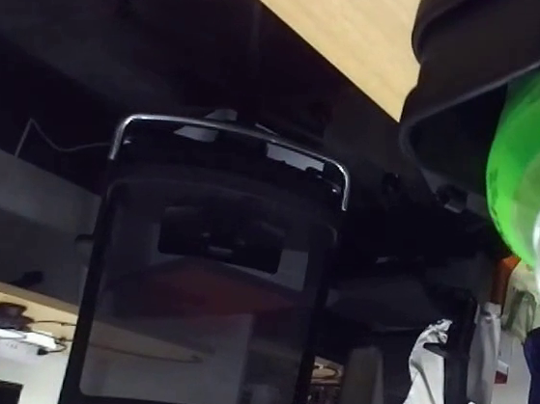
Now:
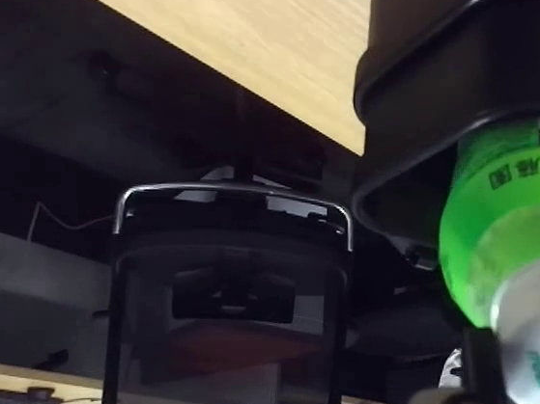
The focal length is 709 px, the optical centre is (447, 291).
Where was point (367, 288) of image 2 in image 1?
[352, 252]
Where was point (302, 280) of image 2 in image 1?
[292, 232]
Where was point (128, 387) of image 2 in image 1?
[102, 315]
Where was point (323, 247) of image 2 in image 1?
[316, 203]
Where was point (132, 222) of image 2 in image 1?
[129, 150]
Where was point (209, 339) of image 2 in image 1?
[191, 278]
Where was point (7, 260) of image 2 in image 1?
out of view
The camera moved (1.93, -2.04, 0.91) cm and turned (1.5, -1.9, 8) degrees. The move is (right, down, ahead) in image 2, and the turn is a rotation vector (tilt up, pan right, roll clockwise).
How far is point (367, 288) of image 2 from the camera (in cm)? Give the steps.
In image 1: (352, 252)
Lens distortion: small
With the camera's turn undone = (352, 252) rotated by (-1.5, 1.9, -8) degrees = (373, 283)
Parallax in x = 373 - 367 = 6 px, too small to triangulate
Estimated depth ~ 245.8 cm
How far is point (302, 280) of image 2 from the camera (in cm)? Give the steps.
In image 1: (292, 232)
Lens distortion: small
With the camera's turn undone = (292, 232) rotated by (-1.5, 1.9, -8) degrees = (311, 271)
Parallax in x = 311 - 302 = 9 px, too small to triangulate
Estimated depth ~ 168.7 cm
